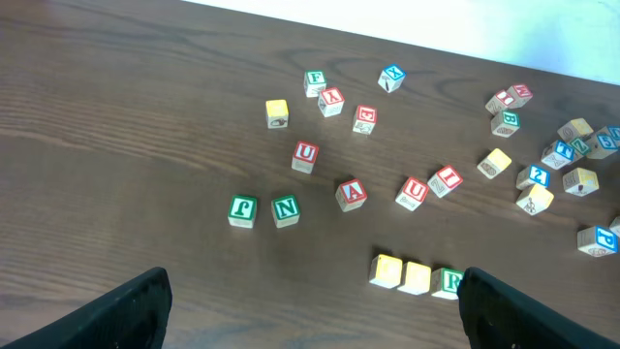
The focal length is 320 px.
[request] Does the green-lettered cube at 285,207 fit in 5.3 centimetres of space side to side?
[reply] yes
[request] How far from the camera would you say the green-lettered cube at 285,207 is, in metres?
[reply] In camera coordinates, the green-lettered cube at 285,207 has a depth of 0.395 metres.
